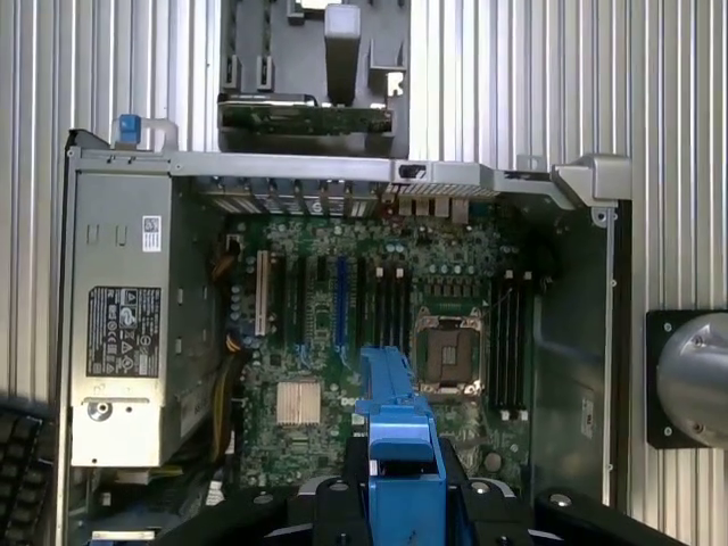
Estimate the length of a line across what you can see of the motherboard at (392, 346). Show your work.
Physical span ≈ 30.9 cm
Opposite edges: (229, 345), (527, 347)
Span in pixels = √((527 − 229)² + (347 − 345)²) = 298 px
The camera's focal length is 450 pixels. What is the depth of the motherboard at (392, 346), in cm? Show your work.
Distance = focal length × physical span / span in pixels = 450 × 30.9 / 298 = 46.7 cm
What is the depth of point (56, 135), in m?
0.474
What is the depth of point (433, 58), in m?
0.498
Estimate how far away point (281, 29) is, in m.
0.480
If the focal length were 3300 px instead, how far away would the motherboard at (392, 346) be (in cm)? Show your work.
Distance = focal length × physical span / span in pixels = 3300 × 30.9 / 298 = 342.2 cm
